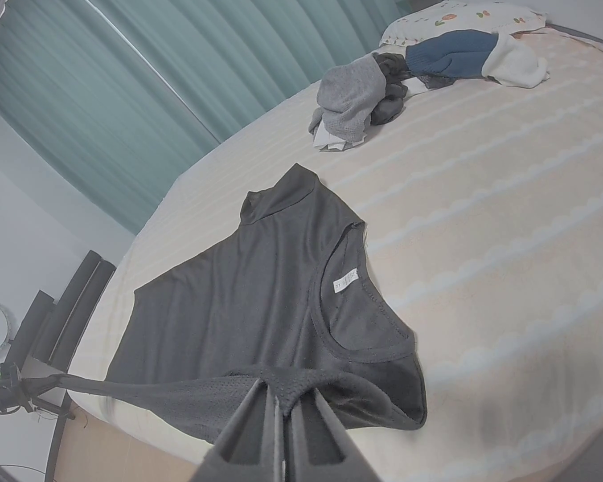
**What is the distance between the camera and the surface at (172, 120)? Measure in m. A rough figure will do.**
1.53

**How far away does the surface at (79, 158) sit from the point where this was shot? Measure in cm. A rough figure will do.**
160

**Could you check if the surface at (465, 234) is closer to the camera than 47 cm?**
Yep

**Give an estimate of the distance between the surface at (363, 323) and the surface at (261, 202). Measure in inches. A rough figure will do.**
12

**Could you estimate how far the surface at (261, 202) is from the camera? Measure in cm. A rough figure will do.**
43

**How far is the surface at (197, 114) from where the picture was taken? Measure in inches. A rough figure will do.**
59

